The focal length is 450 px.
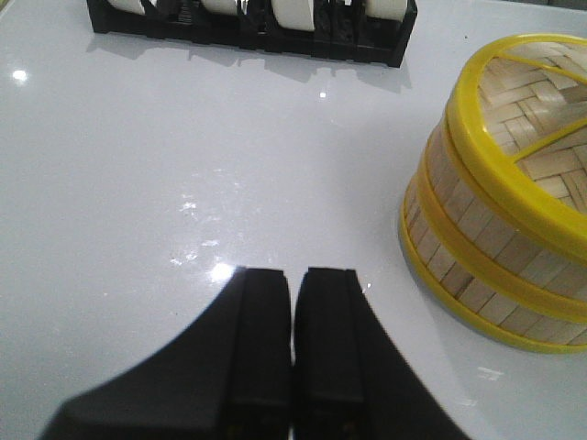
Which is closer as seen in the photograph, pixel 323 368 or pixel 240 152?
pixel 323 368

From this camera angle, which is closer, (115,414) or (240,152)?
(115,414)

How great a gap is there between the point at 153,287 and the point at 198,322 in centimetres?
29.7

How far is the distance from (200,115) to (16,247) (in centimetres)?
22.5

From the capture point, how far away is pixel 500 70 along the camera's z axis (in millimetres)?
361

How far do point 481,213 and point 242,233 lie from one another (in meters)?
0.202

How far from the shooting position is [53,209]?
1.318ft

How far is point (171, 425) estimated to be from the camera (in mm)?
62

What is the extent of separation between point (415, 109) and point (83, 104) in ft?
1.261

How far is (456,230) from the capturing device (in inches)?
13.35

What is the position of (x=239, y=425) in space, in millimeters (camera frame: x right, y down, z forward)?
(-9, 36, 72)

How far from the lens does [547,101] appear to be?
320mm

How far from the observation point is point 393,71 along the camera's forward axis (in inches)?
23.80

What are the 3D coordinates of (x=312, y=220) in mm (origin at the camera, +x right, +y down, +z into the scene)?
(17, 20, 428)

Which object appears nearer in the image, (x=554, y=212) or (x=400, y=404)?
(x=400, y=404)

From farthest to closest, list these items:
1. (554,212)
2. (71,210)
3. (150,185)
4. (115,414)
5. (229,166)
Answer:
(229,166) → (150,185) → (71,210) → (554,212) → (115,414)

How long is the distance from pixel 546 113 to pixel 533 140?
0.094ft

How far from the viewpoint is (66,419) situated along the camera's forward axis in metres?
0.062

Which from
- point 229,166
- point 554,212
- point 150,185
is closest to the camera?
point 554,212

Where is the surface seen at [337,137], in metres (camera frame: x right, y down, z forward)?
(0.048, -0.071, 0.508)

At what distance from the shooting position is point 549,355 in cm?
36.7

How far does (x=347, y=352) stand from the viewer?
82 mm
